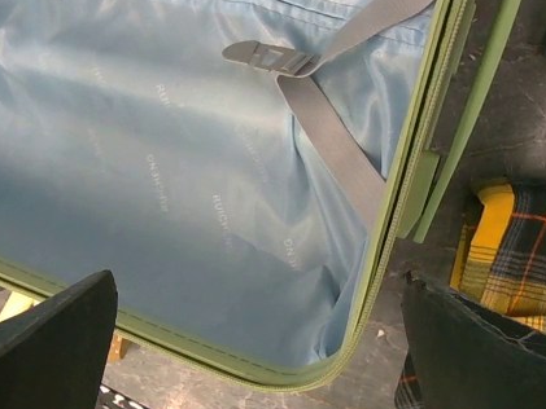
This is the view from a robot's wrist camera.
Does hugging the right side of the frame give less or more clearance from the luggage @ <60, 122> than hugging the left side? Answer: More.
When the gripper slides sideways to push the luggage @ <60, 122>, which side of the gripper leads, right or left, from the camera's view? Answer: Left.
